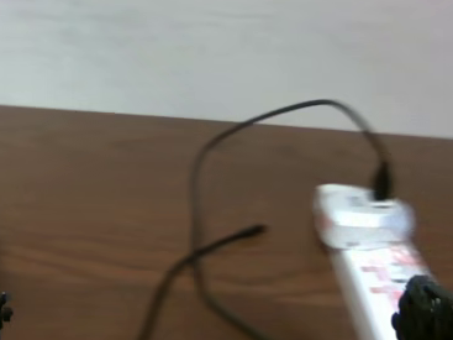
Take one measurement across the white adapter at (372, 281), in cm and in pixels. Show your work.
True span: about 6.8 cm
Edge pixels: (344, 292), (423, 262)
Span in pixels = sqrt((423 - 344)^2 + (292 - 262)^2) = 85 px
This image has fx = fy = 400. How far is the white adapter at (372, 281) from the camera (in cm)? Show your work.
Depth = focal length * true span / span in pixels = 400 * 6.8 / 85 = 32.0 cm
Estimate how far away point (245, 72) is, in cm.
58.2
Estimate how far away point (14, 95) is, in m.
0.624
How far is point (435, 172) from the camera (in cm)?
51.0
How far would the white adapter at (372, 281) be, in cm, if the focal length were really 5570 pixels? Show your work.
Depth = focal length * true span / span in pixels = 5570 * 6.8 / 85 = 445.6 cm
